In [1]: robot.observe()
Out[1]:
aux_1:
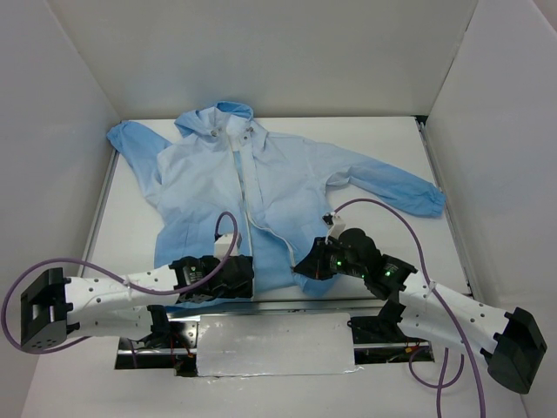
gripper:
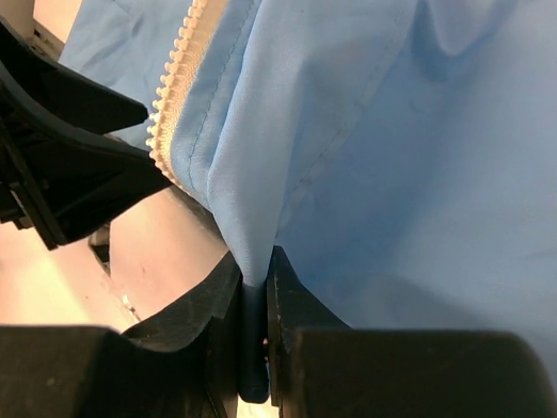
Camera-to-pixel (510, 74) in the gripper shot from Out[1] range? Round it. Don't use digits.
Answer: eighteen centimetres
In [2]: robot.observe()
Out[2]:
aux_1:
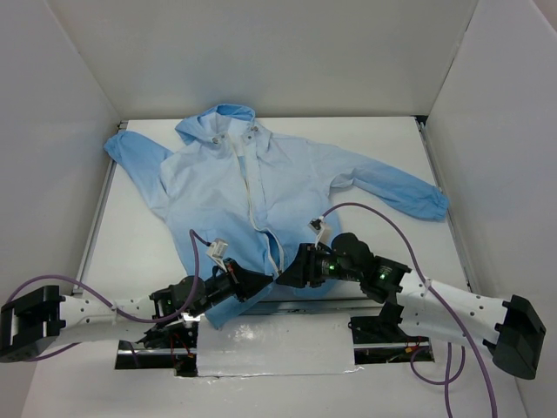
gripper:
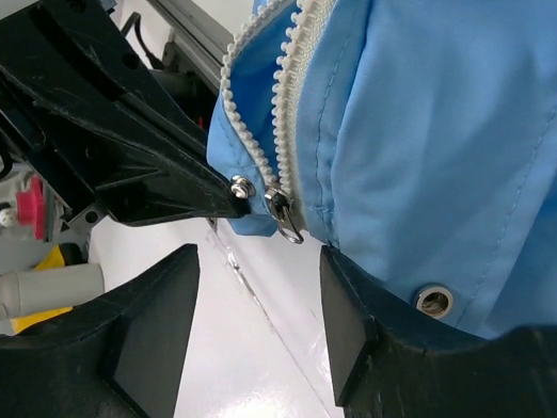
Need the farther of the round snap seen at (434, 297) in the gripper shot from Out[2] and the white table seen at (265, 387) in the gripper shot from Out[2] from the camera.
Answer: the white table
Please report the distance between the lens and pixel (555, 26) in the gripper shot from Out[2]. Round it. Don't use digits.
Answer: ten centimetres
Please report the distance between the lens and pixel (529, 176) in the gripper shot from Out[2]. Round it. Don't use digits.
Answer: twelve centimetres
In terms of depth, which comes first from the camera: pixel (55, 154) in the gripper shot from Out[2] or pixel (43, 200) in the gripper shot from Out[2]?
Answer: pixel (55, 154) in the gripper shot from Out[2]
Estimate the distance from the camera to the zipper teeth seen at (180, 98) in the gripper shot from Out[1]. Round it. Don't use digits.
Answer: fourteen centimetres
